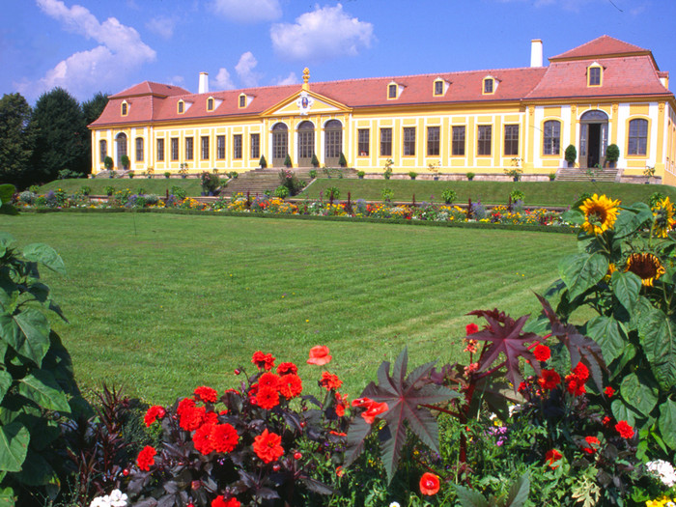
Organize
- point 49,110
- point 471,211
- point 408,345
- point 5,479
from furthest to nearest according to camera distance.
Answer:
point 49,110
point 471,211
point 408,345
point 5,479

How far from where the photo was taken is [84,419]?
7.81ft

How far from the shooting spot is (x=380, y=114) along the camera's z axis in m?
37.9

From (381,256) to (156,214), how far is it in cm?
1493

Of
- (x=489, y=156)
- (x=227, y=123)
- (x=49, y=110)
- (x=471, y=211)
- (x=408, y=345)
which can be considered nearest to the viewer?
(x=408, y=345)

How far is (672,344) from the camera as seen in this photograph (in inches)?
93.9

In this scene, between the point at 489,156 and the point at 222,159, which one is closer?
the point at 489,156

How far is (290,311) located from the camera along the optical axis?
20.9 ft

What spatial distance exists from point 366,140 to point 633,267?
36.7m

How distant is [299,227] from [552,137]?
20.7 m

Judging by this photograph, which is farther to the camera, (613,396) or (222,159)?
(222,159)

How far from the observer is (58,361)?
7.32 ft

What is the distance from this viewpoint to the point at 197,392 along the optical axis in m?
2.41

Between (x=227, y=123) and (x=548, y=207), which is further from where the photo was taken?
(x=227, y=123)

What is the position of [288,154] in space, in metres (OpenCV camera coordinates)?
(-3.47, -6.96, 40.78)

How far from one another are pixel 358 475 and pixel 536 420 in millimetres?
839

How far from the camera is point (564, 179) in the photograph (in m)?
31.3

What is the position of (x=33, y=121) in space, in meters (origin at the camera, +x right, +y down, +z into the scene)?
(-26.15, -11.37, 50.72)

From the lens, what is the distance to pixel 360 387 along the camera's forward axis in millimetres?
4036

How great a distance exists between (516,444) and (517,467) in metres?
0.09

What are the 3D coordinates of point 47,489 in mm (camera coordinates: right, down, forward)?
(-1047, 851, 2130)

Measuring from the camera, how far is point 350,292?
24.5 ft

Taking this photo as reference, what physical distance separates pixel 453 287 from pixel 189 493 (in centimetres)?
628
